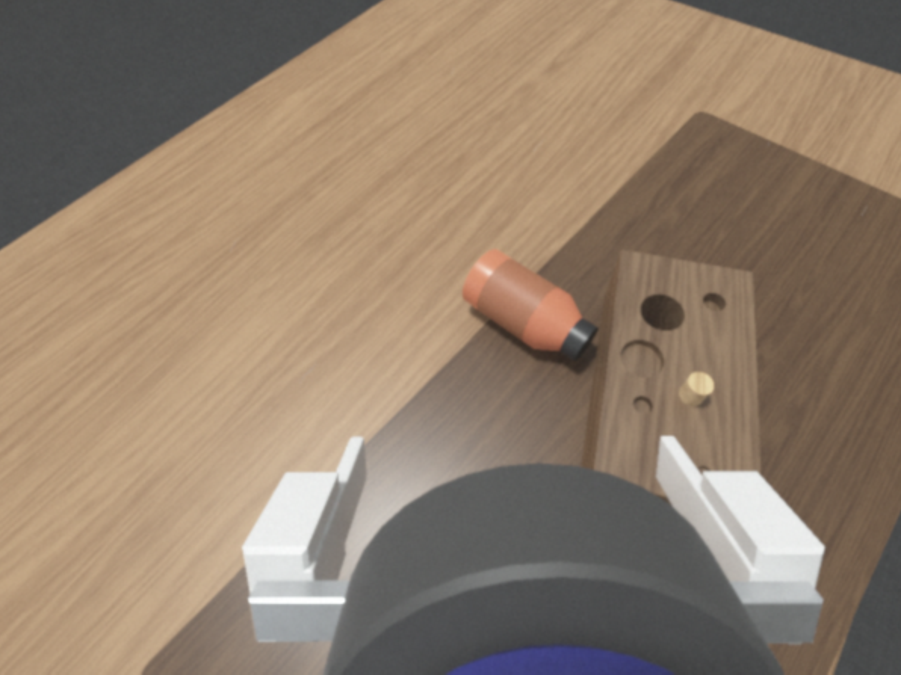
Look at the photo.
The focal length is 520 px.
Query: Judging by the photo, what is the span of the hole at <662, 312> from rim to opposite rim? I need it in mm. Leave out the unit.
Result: 29
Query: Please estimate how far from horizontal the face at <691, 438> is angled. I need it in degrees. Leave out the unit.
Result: 0
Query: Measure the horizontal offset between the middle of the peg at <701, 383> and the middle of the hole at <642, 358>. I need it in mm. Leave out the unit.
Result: 35
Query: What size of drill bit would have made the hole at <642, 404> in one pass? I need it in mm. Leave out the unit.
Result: 12
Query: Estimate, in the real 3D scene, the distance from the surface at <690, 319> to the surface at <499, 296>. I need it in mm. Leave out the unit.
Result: 129
